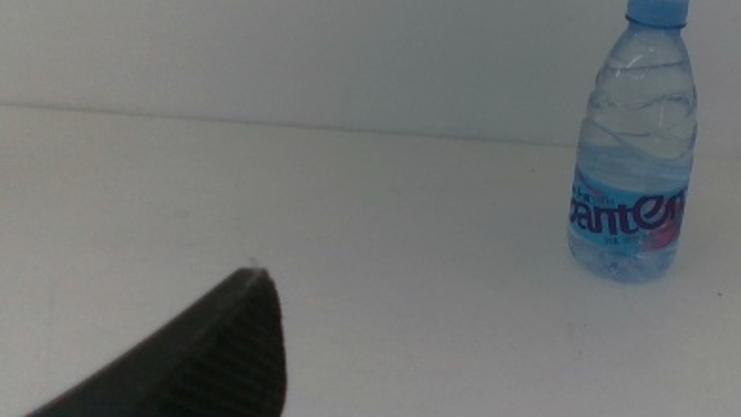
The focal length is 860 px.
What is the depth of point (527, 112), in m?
0.64
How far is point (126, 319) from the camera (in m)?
0.41
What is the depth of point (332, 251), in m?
0.49
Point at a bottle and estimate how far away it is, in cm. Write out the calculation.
Location: (641, 126)
Edge pixels: (582, 127), (695, 141)
Span in pixels = sqrt((695 - 582)**2 + (141 - 127)**2) = 114 px
Real span ~ 6.0 cm
Distance from the camera = focal length * real span / span in pixels = 860 * 6.0 / 114 = 45.3 cm
